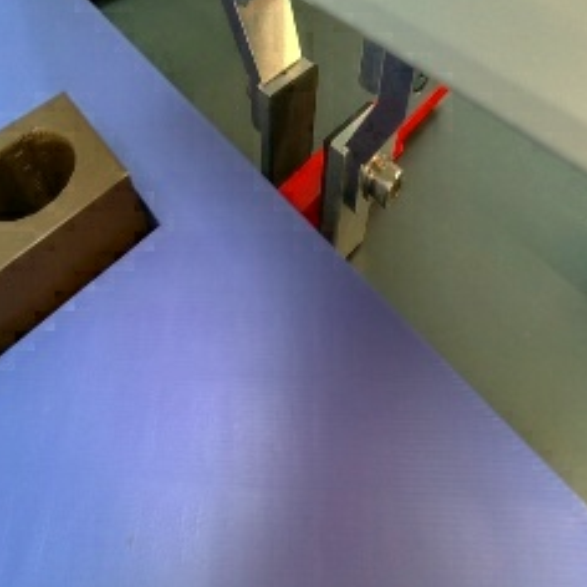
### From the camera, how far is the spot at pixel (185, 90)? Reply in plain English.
The depth is 0.195 meters.

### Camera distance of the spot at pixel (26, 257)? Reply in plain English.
The camera is 0.067 meters from the spot at pixel (26, 257).

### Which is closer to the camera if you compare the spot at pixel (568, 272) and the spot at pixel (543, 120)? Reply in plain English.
the spot at pixel (543, 120)

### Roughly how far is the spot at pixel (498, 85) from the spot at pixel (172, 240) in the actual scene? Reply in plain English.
Roughly 0.062 meters in a straight line.

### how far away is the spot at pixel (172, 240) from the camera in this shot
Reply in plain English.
Estimated at 0.081 meters.

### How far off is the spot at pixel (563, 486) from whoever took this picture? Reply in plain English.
Close to 0.059 meters.

